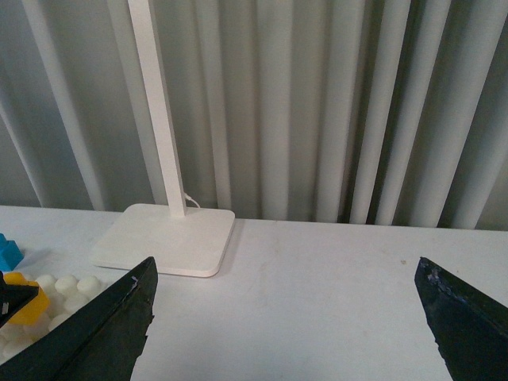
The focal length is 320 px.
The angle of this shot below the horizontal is 30°.
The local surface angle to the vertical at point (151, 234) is 89°.
